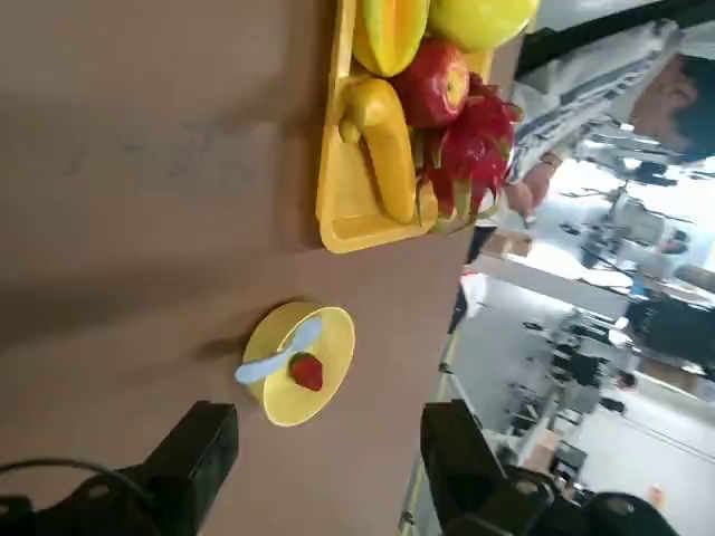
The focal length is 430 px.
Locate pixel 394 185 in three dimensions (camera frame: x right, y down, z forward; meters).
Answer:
(0.034, -0.087, 0.434)

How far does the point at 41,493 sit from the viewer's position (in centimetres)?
28.4

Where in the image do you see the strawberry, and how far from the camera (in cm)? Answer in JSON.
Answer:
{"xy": [307, 372], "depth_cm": 43.2}

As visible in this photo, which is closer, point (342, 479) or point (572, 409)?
point (342, 479)

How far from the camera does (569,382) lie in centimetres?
520.2

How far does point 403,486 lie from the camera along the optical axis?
0.854m

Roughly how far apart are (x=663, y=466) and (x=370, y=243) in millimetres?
6611

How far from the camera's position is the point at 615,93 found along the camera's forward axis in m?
0.777

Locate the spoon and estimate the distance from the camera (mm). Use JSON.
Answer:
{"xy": [258, 370], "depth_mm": 321}

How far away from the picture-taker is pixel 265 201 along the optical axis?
35.5 cm

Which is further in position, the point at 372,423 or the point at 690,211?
the point at 690,211

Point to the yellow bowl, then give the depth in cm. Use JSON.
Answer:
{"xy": [325, 341], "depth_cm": 44.5}

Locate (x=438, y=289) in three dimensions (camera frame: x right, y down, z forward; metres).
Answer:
(0.122, 0.027, 0.680)

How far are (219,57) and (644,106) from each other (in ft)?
2.567

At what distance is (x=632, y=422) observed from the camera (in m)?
5.798

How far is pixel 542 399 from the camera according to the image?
5.327 meters

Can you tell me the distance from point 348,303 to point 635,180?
5548 millimetres

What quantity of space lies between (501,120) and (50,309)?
1.340 ft

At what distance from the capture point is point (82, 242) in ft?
0.838

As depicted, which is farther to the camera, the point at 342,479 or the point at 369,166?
the point at 342,479
